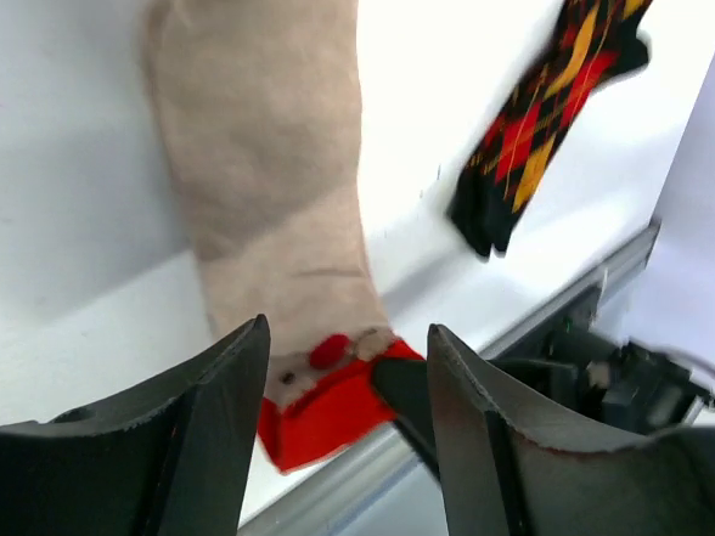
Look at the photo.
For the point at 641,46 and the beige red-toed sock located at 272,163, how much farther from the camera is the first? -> 12.9 centimetres.
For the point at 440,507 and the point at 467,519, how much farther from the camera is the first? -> 41.6 centimetres.
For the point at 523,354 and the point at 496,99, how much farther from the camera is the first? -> 19.1 centimetres.
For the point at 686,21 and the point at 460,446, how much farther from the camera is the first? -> 32.3 centimetres.
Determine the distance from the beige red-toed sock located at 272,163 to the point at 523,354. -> 36.2 centimetres.
